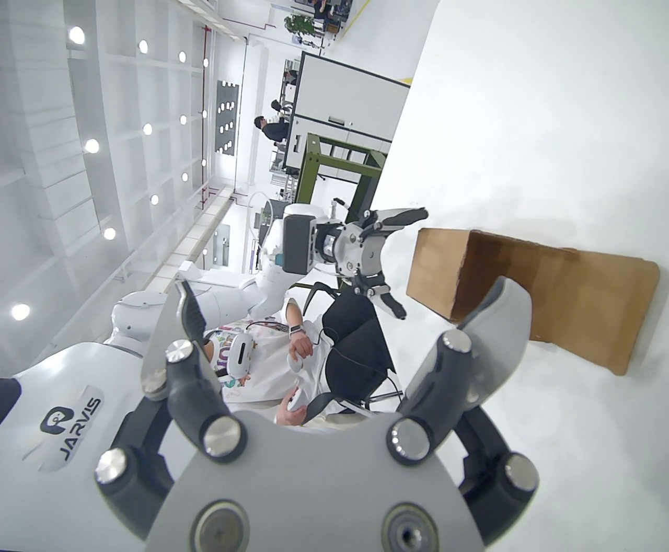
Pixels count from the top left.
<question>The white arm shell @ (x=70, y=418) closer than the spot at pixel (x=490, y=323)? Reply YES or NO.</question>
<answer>NO</answer>
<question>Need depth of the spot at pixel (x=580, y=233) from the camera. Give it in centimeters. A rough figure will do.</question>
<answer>Approx. 19cm</answer>
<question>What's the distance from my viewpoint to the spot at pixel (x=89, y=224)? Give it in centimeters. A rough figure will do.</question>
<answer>Approx. 393cm</answer>
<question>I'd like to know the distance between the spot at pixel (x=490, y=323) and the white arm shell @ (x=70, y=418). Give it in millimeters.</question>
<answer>Approx. 433mm</answer>
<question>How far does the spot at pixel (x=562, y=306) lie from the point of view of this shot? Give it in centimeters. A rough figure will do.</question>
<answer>Approx. 19cm</answer>
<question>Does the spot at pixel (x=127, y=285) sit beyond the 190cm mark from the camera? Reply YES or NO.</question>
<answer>YES</answer>
